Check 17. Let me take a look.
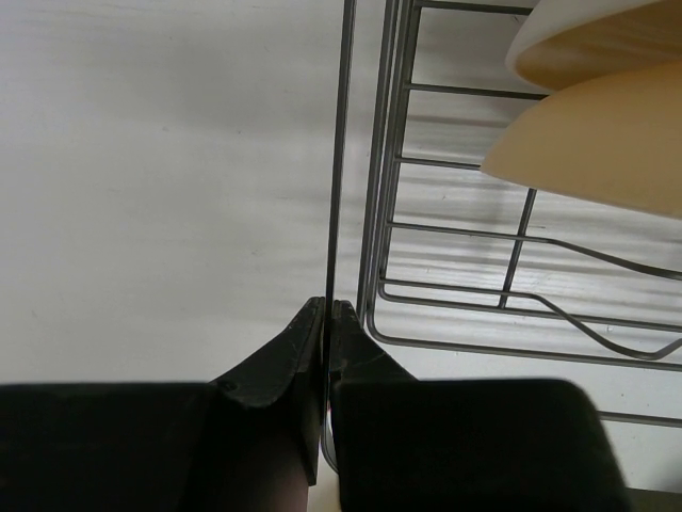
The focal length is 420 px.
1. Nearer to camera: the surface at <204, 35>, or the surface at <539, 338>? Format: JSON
{"result": "surface at <204, 35>"}
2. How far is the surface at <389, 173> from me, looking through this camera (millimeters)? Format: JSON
{"result_mm": 203}
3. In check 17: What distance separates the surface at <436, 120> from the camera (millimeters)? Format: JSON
{"result_mm": 195}
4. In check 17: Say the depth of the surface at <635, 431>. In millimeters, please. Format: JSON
{"result_mm": 272}
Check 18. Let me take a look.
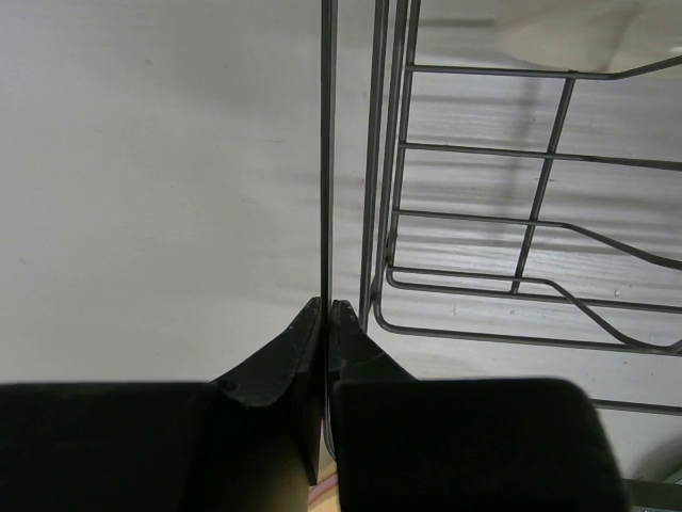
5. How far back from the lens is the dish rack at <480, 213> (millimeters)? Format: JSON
{"result_mm": 212}
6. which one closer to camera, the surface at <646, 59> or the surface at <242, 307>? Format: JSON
{"result": "surface at <646, 59>"}
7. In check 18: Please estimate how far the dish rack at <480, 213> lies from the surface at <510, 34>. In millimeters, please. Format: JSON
{"result_mm": 81}
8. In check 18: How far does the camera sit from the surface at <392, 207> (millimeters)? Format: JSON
{"result_mm": 213}
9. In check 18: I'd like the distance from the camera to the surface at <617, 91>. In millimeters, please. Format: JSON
{"result_mm": 177}
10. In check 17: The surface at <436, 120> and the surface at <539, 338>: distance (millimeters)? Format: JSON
{"result_mm": 142}
